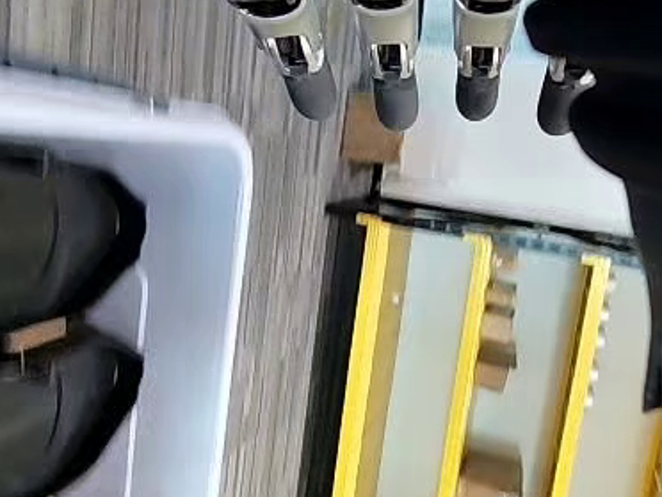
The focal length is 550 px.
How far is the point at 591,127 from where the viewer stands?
0.063 meters

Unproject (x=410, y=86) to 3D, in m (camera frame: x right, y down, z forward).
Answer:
(0.026, -0.053, 0.181)

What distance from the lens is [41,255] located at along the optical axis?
413mm

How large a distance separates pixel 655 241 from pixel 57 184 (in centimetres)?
41.7

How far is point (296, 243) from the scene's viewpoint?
1.563m

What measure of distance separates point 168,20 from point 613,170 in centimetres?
108.9

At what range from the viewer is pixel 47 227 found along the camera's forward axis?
0.411m

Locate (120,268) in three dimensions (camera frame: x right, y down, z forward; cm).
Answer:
(-16.4, 1.5, 48.2)

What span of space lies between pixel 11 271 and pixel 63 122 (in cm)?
11.3

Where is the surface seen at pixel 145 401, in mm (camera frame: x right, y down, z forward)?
(-162, 137, 539)

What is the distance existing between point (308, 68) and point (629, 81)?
0.115m

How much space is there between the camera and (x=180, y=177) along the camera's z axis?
487 millimetres

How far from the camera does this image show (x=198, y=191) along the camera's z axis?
0.498m

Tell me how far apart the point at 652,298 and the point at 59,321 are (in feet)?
1.458

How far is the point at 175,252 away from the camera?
51.5 cm

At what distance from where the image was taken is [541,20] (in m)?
0.064

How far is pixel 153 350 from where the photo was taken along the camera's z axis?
0.532 meters
